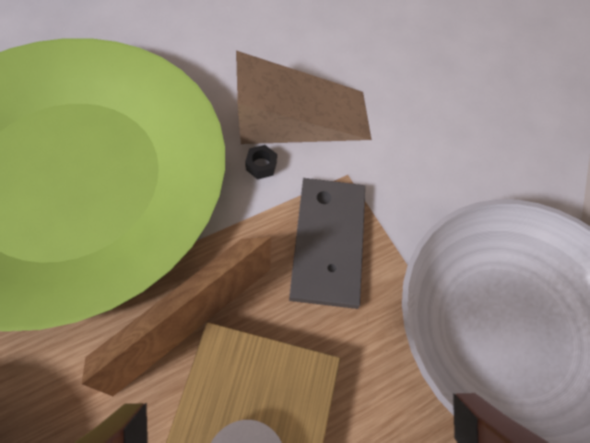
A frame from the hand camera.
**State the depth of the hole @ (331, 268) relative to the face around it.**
roughly 3mm

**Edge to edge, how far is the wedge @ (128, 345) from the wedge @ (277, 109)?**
roughly 72mm

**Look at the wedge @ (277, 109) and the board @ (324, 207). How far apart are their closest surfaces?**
roughly 34mm

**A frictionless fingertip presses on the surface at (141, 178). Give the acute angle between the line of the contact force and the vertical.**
roughly 0 deg

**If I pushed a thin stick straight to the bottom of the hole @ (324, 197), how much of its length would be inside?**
roughly 5mm

